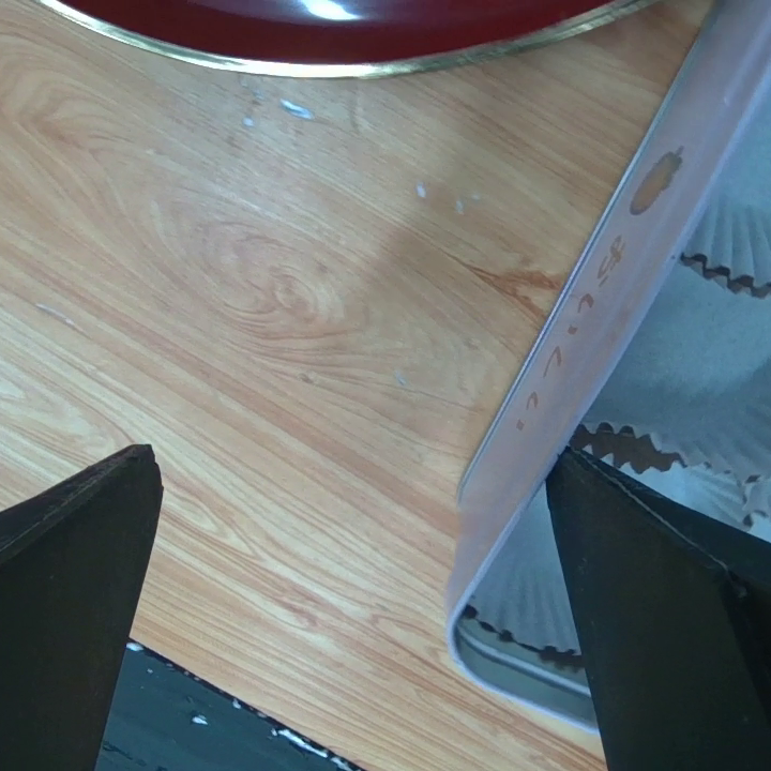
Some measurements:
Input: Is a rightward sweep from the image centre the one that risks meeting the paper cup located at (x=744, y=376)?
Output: yes
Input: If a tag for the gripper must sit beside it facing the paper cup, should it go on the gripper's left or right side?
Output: right
